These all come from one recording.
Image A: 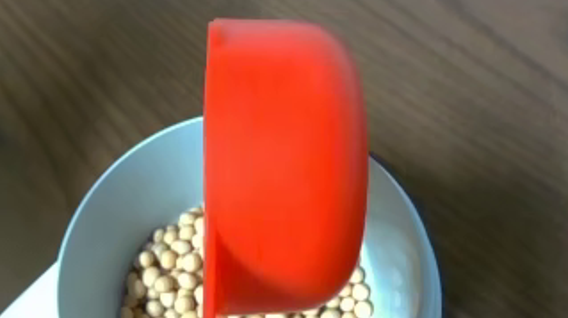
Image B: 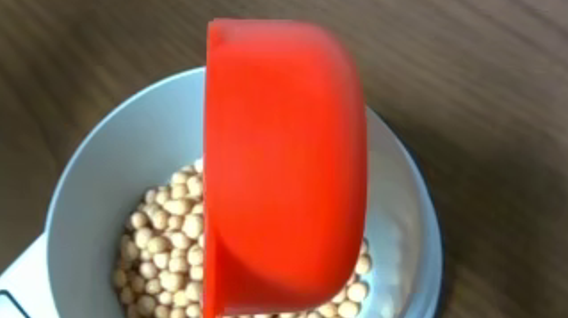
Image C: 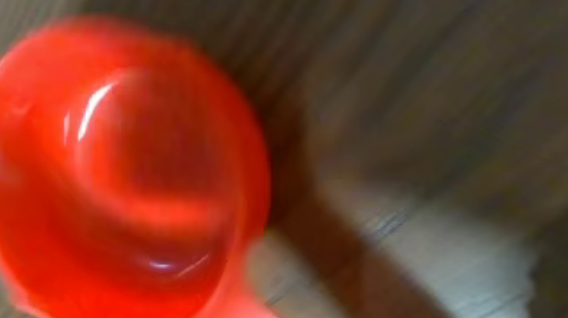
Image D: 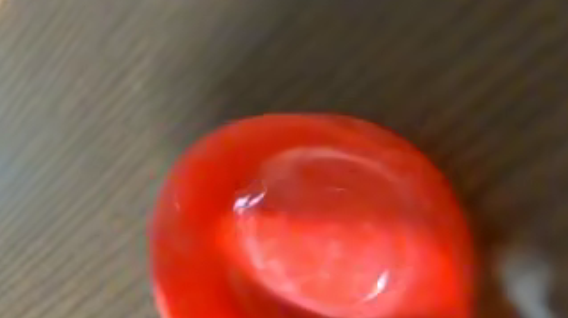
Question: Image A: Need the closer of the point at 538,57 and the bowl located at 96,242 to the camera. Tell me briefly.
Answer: Closer: the bowl located at 96,242

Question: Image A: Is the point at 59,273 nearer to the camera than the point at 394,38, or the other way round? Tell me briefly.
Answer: Should be the point at 59,273.

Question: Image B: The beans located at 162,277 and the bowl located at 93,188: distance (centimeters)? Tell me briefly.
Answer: Close to 4.1 centimeters.

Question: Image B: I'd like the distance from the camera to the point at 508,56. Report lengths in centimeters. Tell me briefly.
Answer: I'd estimate 29.4 centimeters.

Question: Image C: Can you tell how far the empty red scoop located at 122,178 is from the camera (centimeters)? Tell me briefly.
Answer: Somewhere near 13.3 centimeters.

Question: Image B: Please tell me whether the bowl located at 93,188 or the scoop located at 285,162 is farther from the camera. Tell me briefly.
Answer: The bowl is deeper.

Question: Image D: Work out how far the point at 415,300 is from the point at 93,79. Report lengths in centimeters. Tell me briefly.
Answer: roughly 11.6 centimeters

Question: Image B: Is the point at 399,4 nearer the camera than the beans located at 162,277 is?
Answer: No

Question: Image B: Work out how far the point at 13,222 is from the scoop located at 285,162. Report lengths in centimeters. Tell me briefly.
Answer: It's about 23.3 centimeters.

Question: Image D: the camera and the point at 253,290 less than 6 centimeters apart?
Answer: No

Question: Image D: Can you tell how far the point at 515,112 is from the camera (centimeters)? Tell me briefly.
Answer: Looks like 12.2 centimeters.

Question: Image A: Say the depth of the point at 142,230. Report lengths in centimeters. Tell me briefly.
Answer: 22.1 centimeters.

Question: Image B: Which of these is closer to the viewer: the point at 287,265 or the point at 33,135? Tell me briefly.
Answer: That would be the point at 287,265.

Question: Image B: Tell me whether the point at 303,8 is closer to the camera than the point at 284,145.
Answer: No

